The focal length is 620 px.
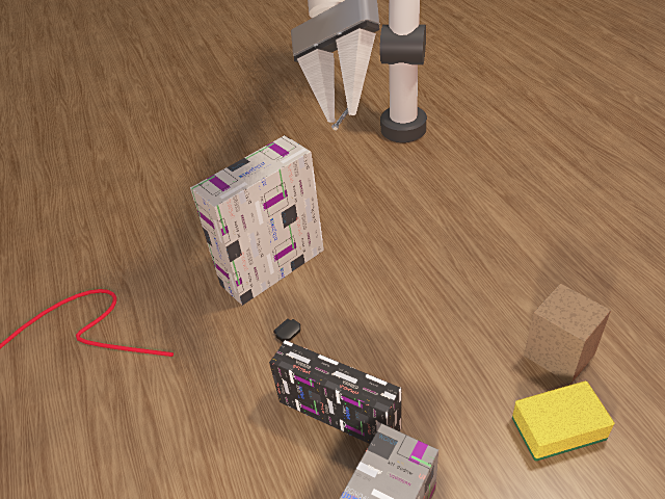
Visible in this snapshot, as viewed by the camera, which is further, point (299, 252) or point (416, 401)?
point (299, 252)

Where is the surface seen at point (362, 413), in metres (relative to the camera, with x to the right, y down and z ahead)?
(0.034, 0.190, 0.722)

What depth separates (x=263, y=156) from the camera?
87.7 centimetres

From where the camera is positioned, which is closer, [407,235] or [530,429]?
[530,429]

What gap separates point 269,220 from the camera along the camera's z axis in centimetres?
89.0

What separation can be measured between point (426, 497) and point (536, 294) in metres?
0.369

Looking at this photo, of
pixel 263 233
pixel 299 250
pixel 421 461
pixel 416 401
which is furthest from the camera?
pixel 299 250

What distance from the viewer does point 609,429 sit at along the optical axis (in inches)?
28.56

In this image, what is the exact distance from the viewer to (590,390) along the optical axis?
2.461 ft

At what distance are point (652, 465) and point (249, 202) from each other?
58.8 cm

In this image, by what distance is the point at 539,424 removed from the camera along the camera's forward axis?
72.4cm

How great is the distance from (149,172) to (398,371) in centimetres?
65.9

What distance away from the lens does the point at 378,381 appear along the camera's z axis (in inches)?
28.44

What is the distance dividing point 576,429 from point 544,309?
0.147m

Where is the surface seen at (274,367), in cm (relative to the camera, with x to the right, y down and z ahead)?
(-7.0, 14.3, 75.6)

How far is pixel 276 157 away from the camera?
872mm

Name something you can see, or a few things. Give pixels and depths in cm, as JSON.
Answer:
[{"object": "plug", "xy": [287, 330], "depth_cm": 89.2}, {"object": "sponge", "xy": [561, 420], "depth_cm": 72.5}, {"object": "box", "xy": [261, 217], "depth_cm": 87.5}]

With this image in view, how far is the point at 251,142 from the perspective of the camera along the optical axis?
4.102 ft
